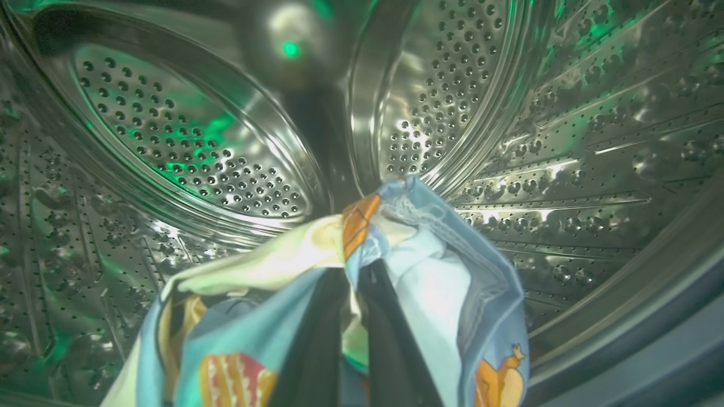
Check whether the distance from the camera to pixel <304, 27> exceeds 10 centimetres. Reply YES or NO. YES
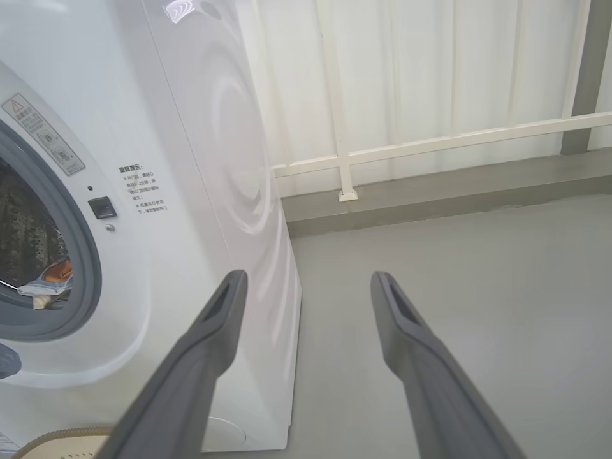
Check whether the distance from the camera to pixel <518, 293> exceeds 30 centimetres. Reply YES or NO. YES
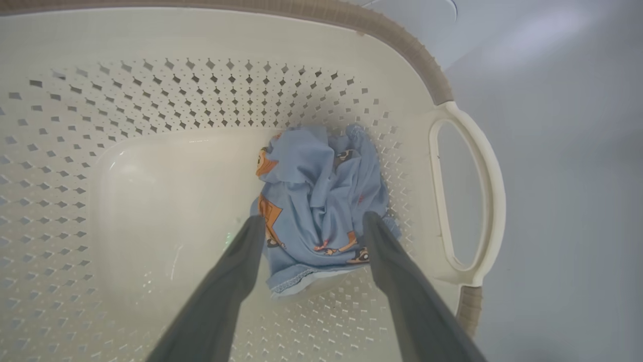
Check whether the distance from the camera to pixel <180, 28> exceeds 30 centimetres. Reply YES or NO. NO
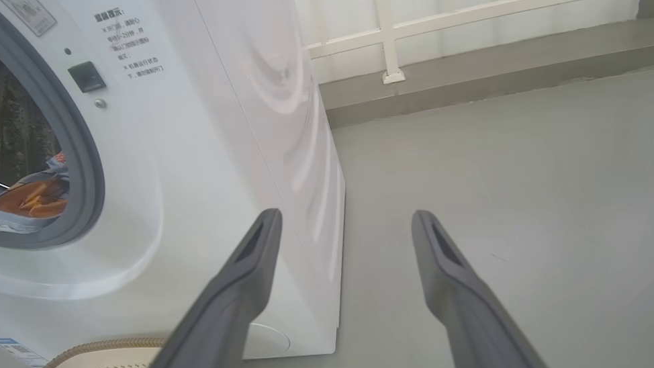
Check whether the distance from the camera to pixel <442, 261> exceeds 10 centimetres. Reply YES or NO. NO
